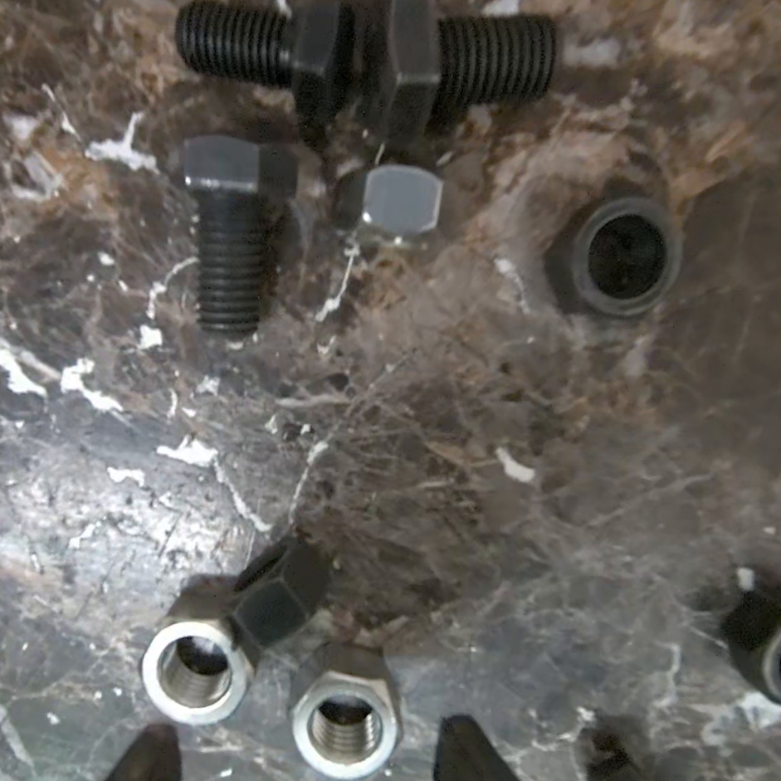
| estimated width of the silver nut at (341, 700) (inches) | 1.0 |
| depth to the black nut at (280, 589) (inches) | 4.4 |
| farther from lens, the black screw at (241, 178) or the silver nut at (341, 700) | silver nut |
